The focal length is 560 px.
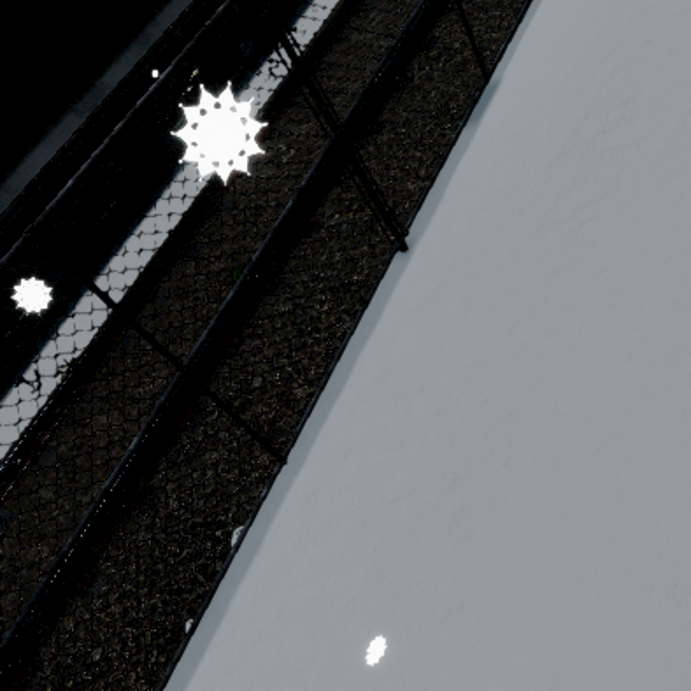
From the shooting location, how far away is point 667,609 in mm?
2511

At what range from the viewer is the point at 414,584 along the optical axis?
10.2 ft

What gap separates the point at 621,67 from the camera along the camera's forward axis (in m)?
4.94

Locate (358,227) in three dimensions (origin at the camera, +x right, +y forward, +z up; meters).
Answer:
(0.08, 5.14, 1.02)

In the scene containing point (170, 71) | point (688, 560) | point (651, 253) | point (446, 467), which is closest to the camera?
point (688, 560)

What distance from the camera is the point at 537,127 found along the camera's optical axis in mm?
4950

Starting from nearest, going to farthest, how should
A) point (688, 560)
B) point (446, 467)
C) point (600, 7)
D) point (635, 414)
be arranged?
point (688, 560), point (635, 414), point (446, 467), point (600, 7)

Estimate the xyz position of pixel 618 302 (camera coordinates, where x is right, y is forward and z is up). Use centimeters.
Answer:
(167, 377, 24)

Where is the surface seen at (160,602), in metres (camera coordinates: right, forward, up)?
(-1.22, 3.41, -1.69)

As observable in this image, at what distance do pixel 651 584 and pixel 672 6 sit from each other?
4732 mm

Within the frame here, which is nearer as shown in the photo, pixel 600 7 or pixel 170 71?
pixel 170 71

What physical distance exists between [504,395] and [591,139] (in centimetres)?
230

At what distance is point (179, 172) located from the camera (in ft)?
29.3

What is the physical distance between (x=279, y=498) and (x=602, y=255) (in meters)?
2.73

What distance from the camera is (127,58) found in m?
8.37

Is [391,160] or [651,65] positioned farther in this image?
[391,160]

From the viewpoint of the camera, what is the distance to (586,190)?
4560 millimetres

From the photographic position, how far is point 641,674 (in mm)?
2388

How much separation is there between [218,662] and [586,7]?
6.25m

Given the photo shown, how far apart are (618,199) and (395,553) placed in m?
3.00

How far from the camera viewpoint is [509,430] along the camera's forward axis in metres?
3.51

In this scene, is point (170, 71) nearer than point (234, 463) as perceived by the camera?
Yes

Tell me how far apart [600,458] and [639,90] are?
10.2 feet
